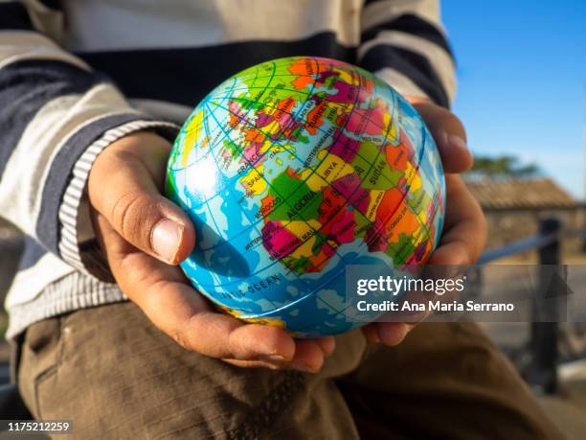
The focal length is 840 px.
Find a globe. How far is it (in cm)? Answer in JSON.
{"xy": [304, 191], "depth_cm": 28.8}
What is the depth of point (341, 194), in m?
0.29
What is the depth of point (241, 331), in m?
0.30
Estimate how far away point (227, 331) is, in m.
0.30
